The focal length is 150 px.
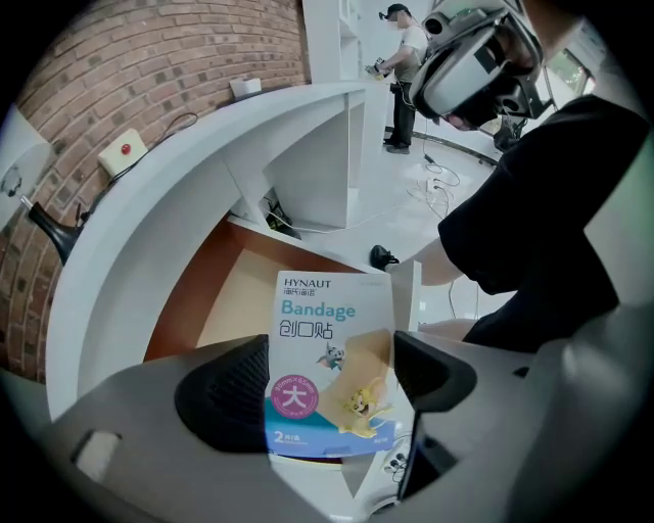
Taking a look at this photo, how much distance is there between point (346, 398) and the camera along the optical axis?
2.62 inches

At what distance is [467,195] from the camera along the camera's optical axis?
1121 millimetres

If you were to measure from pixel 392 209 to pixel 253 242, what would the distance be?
3.458 feet

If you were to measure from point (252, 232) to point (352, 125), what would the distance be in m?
0.862

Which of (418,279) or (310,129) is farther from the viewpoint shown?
(310,129)

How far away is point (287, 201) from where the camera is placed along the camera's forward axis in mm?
932

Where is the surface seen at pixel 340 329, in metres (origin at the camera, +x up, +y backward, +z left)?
(-0.040, -0.084, -0.006)

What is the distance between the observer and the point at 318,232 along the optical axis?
3.219 feet

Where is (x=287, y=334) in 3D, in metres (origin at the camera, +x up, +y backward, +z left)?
(-0.045, -0.084, 0.025)

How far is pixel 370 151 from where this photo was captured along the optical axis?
4.091 feet

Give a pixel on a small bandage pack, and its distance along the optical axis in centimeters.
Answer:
[330, 365], 7.5 centimeters

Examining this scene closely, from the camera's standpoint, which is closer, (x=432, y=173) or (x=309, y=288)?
(x=309, y=288)

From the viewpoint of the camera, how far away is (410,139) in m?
1.346

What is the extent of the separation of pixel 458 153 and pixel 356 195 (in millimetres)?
2051

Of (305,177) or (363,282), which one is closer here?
(363,282)

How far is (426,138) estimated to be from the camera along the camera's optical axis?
176.3 centimetres

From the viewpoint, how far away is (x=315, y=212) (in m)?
0.949

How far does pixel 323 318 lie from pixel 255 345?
1.55 inches
